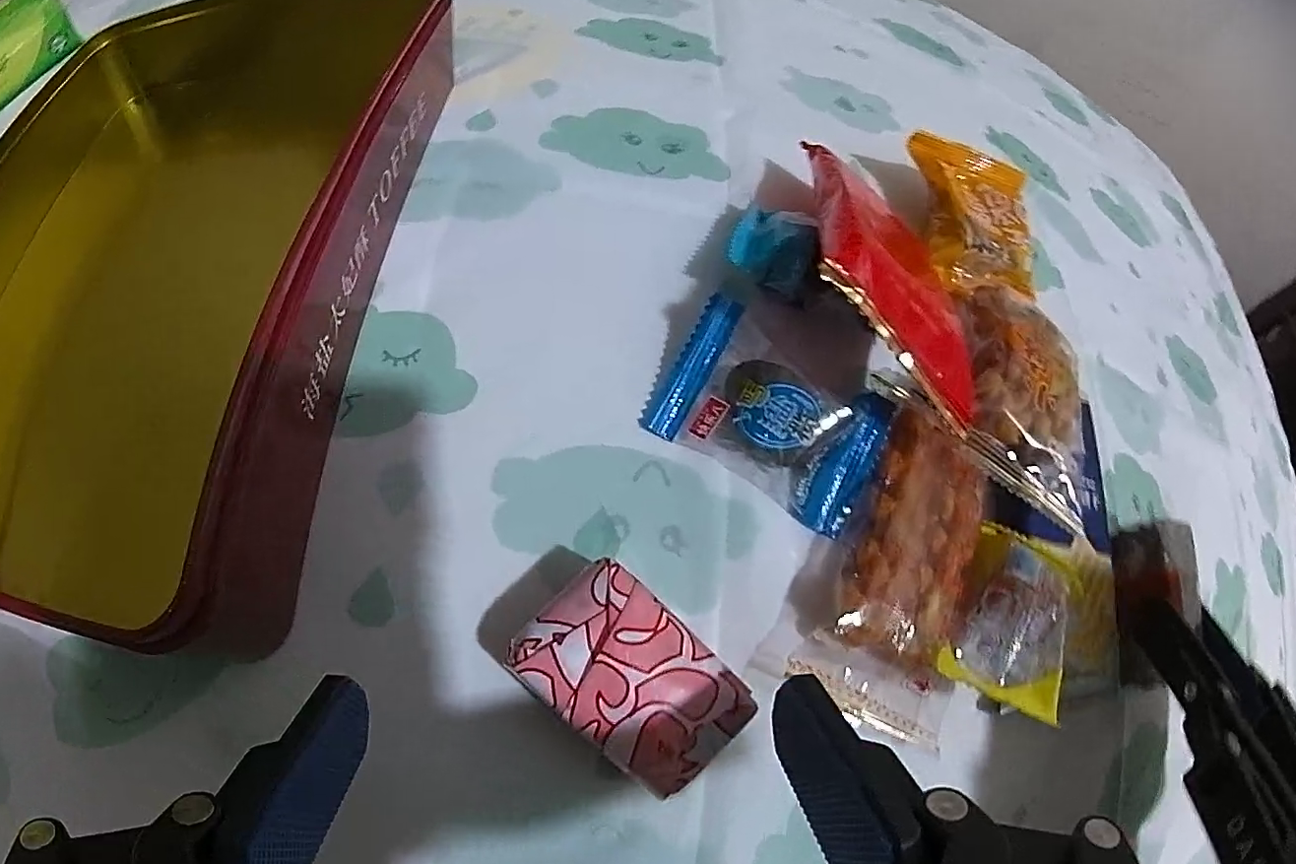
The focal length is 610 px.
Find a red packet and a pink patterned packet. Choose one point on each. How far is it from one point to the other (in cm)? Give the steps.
Red packet: pixel (892, 276), depth ≈ 12.5 cm
Pink patterned packet: pixel (631, 675), depth ≈ 11.9 cm
Difference across the image ≈ 11.2 cm
Depth difference = 12.5 - 11.9 = 0.6 cm
Distance = √(difference across the image² + depth difference²) = √(11.2² + 0.6²) = 11.2 cm
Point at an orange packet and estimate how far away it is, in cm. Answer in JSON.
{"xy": [981, 217], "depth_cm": 17.6}
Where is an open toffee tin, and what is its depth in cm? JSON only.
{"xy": [85, 365], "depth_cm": 15.1}
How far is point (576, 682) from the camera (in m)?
0.12
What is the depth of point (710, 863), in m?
0.13
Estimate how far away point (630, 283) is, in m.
0.17
